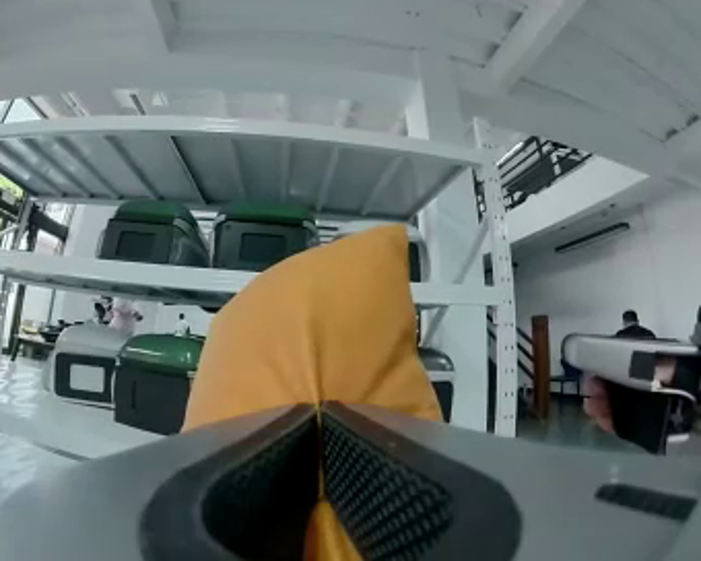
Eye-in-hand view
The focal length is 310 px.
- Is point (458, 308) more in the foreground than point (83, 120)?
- no
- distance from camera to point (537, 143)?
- The camera is 387.6 cm from point (537, 143).
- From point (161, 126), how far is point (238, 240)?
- Approximately 39.3 cm.
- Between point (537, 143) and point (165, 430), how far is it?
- Close to 501.2 cm.
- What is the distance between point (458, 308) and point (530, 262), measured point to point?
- Estimated: 456.3 cm.
